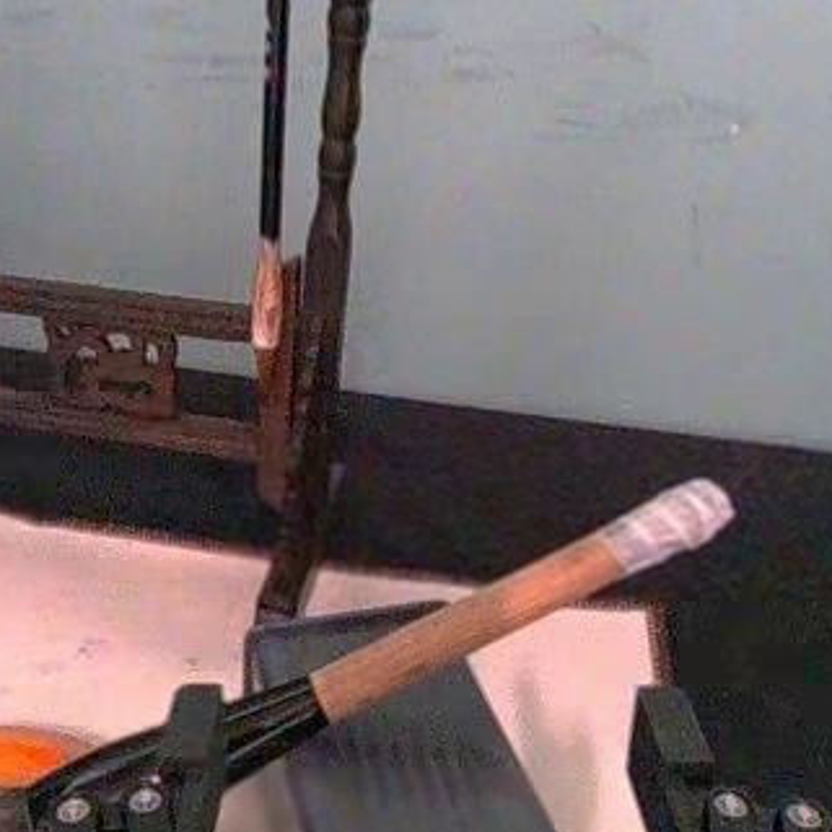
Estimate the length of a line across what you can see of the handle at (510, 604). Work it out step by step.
Physical size ~ 11.5 cm
Opposite edges: (318, 701), (726, 497)
Size in the image = sqrt((726 - 318)**2 + (701 - 497)**2) = 456 px
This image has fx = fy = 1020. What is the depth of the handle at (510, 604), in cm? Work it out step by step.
Depth = focal length * physical size / size in the image = 1020 * 11.5 / 456 = 25.7 cm
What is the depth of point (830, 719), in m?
0.349
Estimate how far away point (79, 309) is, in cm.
35.8
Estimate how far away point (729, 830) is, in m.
0.133
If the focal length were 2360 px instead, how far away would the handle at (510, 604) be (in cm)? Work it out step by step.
Depth = focal length * physical size / size in the image = 2360 * 11.5 / 456 = 59.5 cm
